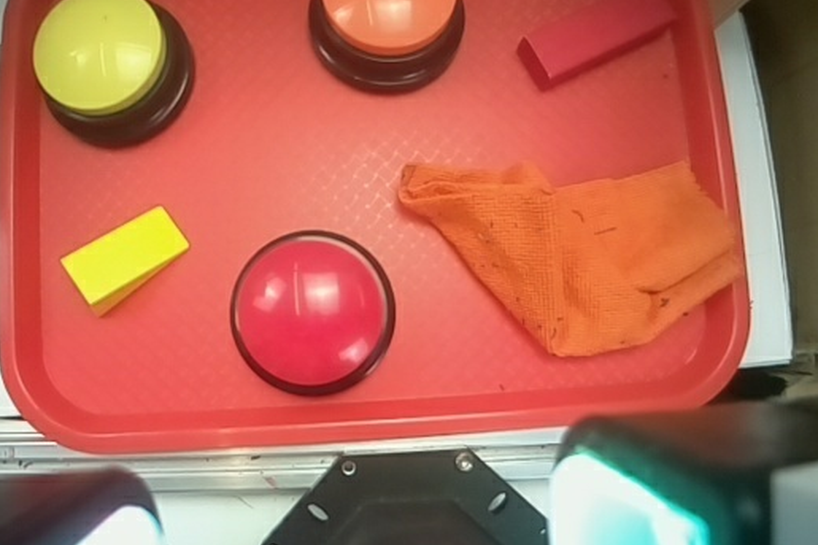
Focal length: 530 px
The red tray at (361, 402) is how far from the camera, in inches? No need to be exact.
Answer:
~12 in.
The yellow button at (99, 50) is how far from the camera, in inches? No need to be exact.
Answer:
~10 in.
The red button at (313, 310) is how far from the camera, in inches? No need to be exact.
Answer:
~10 in.
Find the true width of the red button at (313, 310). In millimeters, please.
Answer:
~83 mm.
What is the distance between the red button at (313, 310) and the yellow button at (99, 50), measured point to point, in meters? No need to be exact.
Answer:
~0.18 m.
